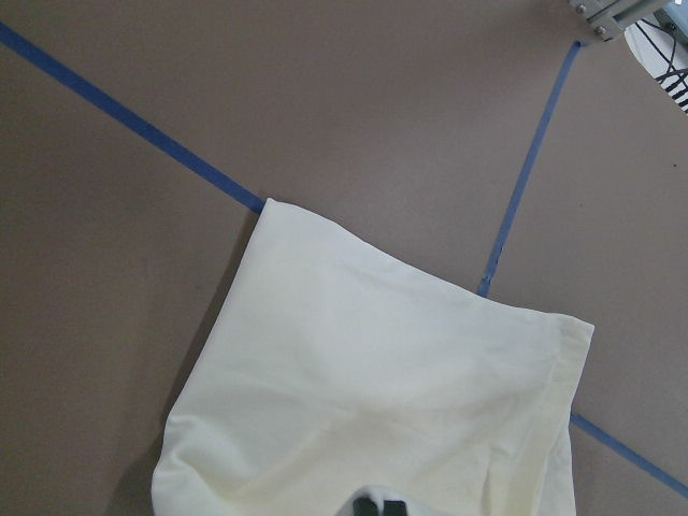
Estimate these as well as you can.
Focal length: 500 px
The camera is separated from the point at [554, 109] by 491 mm.
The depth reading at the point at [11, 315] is 267 mm.
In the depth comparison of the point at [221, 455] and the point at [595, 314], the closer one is the point at [221, 455].
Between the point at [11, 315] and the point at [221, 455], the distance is 141 mm.
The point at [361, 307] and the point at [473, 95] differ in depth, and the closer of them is the point at [361, 307].
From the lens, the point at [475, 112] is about 443 mm away.
